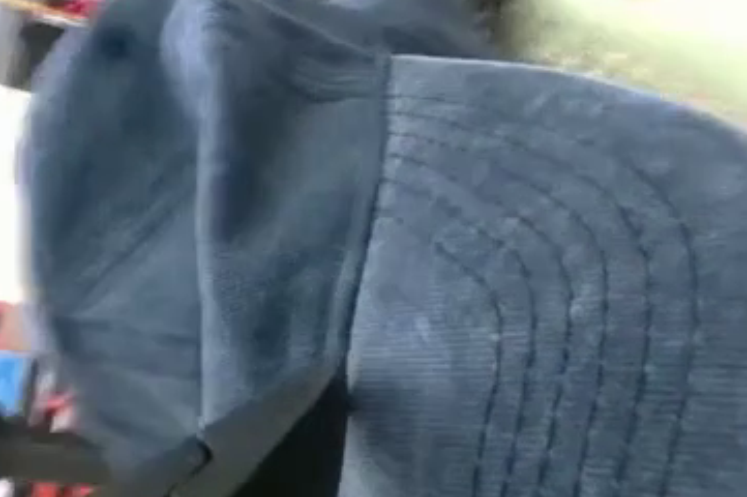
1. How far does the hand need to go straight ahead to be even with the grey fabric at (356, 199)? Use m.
0.008
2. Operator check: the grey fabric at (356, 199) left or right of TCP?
left
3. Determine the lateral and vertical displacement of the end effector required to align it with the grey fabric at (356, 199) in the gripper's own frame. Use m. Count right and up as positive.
[-0.023, 0.027]
